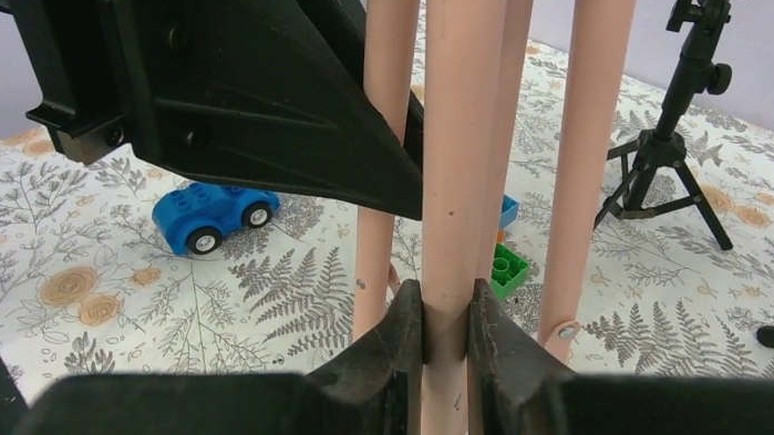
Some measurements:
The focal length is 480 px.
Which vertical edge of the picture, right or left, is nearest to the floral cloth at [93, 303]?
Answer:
Left.
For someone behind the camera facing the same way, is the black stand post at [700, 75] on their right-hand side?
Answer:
Yes.
